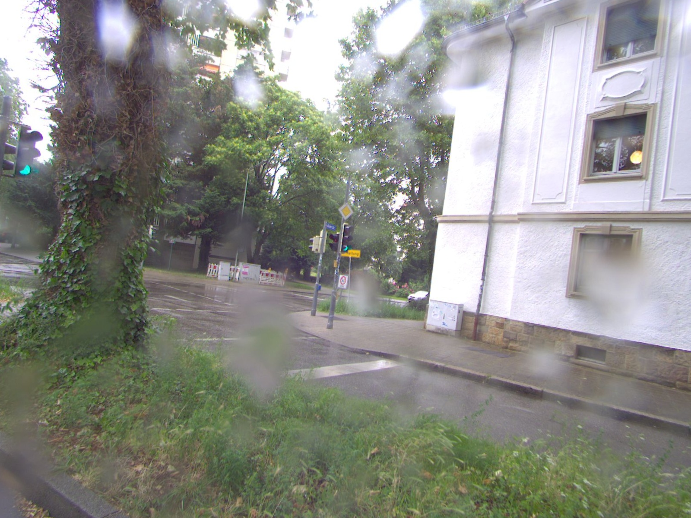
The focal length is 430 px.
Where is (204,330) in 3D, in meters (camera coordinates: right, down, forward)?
(-3.15, 1.52, 9.36)

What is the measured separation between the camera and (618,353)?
1051cm

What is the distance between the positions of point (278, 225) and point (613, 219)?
3107 cm

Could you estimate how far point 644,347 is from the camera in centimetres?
1013

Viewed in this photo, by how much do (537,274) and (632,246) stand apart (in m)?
2.36

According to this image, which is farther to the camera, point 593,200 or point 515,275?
point 515,275

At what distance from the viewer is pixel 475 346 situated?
40.6 feet

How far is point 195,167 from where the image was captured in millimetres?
35180

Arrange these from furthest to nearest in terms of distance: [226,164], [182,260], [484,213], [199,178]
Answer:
[182,260] > [199,178] > [226,164] > [484,213]

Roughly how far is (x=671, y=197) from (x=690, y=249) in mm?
1275

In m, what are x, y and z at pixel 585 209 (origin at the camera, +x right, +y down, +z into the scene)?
(6.35, -1.27, 11.47)

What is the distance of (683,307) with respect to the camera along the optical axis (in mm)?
9835

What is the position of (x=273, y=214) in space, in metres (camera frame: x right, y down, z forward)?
(-5.79, -3.44, 34.21)

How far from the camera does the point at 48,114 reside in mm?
6952

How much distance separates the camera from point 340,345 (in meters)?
10.5

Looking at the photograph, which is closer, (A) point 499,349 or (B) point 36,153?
(B) point 36,153

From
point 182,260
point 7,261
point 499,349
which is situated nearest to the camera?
point 7,261

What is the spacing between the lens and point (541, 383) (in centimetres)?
830

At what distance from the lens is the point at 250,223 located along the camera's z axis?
34345 millimetres

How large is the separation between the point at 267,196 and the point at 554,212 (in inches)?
966

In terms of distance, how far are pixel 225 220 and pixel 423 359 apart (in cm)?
2782

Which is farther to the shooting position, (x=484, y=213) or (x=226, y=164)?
(x=226, y=164)

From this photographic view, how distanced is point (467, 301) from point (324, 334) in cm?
503
